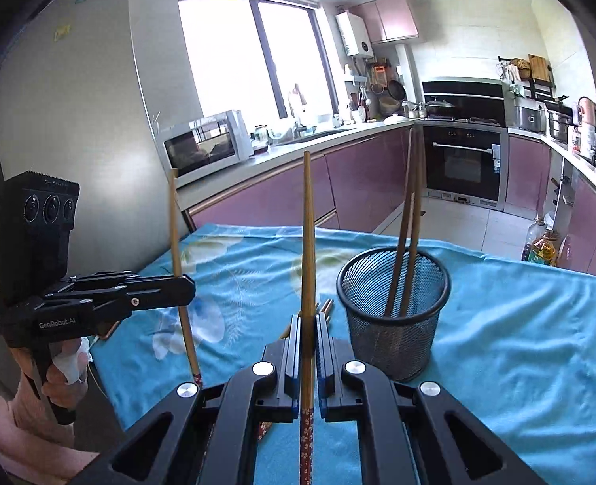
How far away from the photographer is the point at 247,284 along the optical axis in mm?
382

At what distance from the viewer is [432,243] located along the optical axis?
1.107 feet

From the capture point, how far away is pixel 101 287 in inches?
5.73

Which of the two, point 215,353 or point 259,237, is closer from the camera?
point 215,353

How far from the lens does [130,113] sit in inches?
18.53

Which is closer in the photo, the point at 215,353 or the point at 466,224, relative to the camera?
the point at 215,353

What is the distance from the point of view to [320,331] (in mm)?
100

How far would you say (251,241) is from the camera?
50.5 centimetres

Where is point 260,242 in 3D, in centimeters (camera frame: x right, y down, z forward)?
(-7.5, 0.0, 49.0)

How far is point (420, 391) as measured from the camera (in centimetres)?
5.8

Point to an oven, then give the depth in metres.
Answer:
[462,162], 1.790 metres

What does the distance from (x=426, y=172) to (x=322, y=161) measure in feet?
4.972

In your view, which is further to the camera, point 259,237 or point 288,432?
point 259,237

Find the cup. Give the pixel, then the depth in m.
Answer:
(395,329), 0.145 m

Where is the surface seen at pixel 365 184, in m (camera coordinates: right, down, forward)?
(0.441, -0.388, 1.527)

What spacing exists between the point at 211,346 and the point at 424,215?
2099mm

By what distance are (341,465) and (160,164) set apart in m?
0.734

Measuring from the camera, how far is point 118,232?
50.9 centimetres

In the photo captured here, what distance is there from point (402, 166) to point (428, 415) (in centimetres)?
222.2

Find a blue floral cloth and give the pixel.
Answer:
[522,345]
